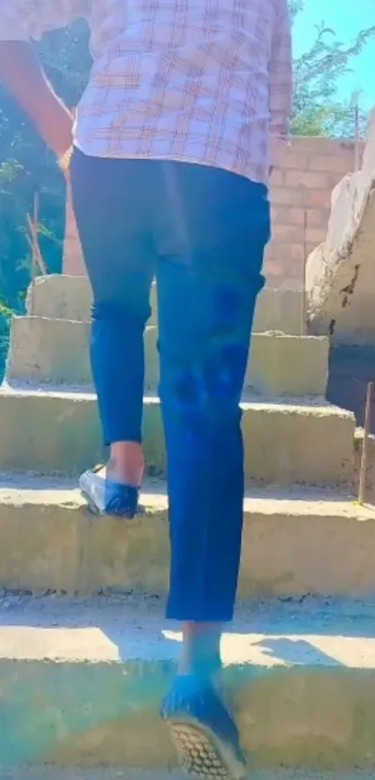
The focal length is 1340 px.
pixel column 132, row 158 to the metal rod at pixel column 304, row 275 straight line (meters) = 1.8
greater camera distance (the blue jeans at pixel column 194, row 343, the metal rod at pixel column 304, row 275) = metal rod
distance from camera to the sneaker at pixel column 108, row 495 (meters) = 2.9
